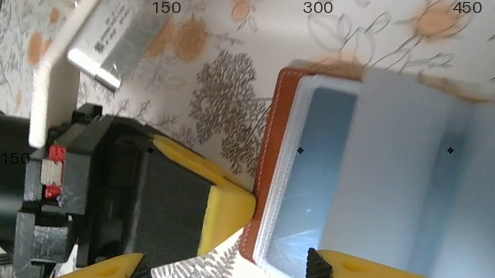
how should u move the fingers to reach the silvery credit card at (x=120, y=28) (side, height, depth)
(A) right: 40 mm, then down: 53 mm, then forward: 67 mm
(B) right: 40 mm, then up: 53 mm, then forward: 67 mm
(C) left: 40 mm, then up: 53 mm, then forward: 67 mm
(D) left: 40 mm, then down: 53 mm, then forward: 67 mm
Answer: C
